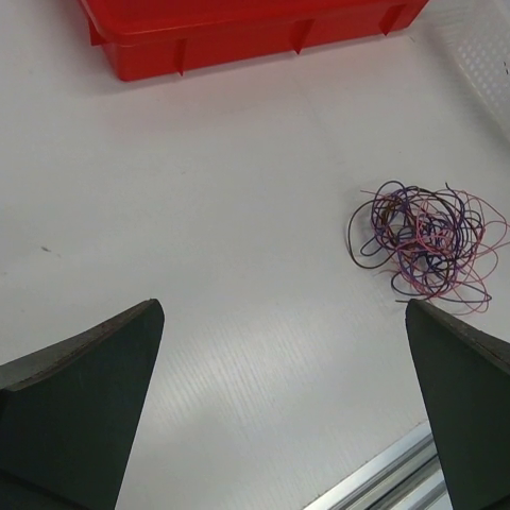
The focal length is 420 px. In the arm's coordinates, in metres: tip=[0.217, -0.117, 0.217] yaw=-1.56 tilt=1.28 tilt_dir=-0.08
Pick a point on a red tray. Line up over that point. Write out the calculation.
Red tray: at (210, 48)
Spot straight below the gripper: (189, 381)
Gap right in the image ≈ -0.009 m, after correcting for the viewing angle (in raw pixels, the point is right of the landing spot)
Gap up in the image ≈ 0.315 m
Image right, in the arm's axes = (cos(yaw), sin(yaw)) = (cos(-1.56), sin(-1.56)) = (0.011, -1.000)
Image up, in the arm's axes = (-sin(yaw), cos(yaw)) = (1.000, 0.011)
Move = gap right · image right + gap up · image up = -0.009 · (0.011, -1.000) + 0.315 · (1.000, 0.011) = (0.315, 0.012) m
Target = tip + move = (0.217, -0.117) + (0.315, 0.012) = (0.532, -0.105) m
Distance to move = √(0.315² + 0.012²) = 0.315 m
Lined up to begin with (within 0.02 m)? 0.315 ≥ 0.02, so no
